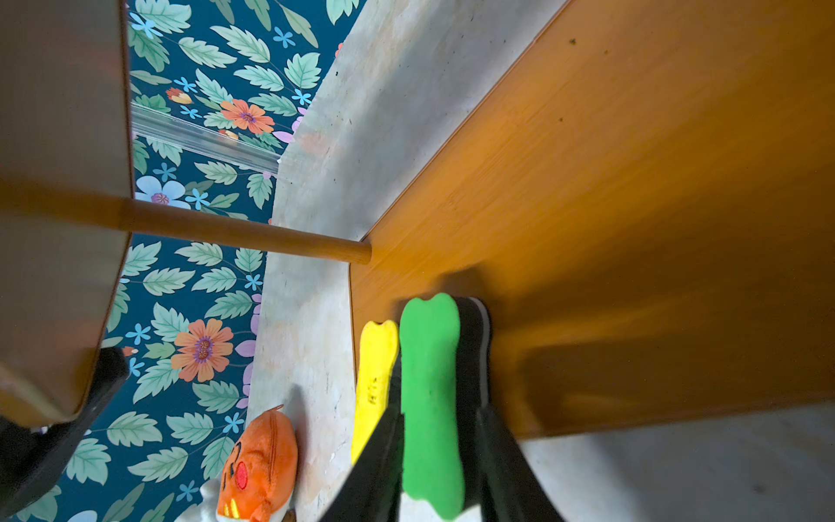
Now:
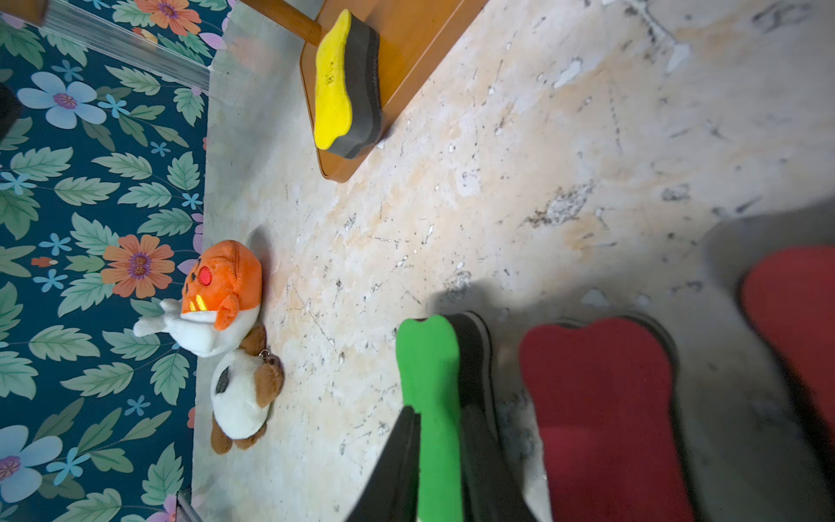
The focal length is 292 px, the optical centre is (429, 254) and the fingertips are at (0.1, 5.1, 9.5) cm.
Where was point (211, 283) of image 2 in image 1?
[246, 488]
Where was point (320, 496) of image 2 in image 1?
out of view
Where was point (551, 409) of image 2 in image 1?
out of view
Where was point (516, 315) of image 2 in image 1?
out of view
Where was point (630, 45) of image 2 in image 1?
out of view
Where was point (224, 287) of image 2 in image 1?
[257, 495]
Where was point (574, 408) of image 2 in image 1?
out of view
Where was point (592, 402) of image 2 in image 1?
out of view
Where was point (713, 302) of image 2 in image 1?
out of view
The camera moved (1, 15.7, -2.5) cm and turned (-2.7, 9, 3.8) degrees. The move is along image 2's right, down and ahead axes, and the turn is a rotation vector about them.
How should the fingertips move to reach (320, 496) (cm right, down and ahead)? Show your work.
Match in image 1: out of view, so can't triangulate
Estimated depth ≈ 19.5 cm
Right of the camera ≈ -7.4 cm
Down from the camera ≈ 15.1 cm
From the fingertips = (right, down, depth) − fingertips = (-7.4, 15.1, 19.5) − (0.1, 5.1, 9.5) = (-7.5, 10.0, 10.0) cm
Between the fingers? no
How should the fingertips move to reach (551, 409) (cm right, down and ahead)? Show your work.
Match in image 1: out of view, so can't triangulate
Estimated depth ≈ 8.4 cm
Right of the camera ≈ 3.5 cm
Down from the camera ≈ 4.2 cm
From the fingertips = (right, down, depth) − fingertips = (3.5, 4.2, 8.4) − (0.1, 5.1, 9.5) = (3.4, -0.9, -1.1) cm
Between the fingers? maybe
